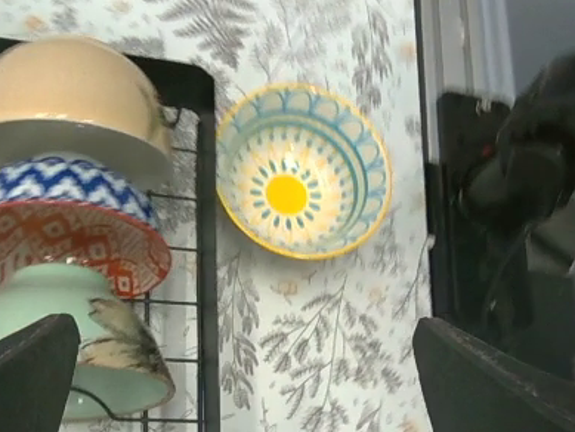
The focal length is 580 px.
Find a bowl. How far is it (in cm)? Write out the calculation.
Location: (302, 173)
Edge pixels: (304, 85), (304, 258)
Size in pixels = 258 - 85 = 173 px
True size ≈ 11.8 cm
Distance = focal length · true size / size in pixels = 580 · 11.8 / 173 = 39.6 cm
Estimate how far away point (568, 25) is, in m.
0.56
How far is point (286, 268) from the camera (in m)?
0.41
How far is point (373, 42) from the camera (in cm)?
49.0
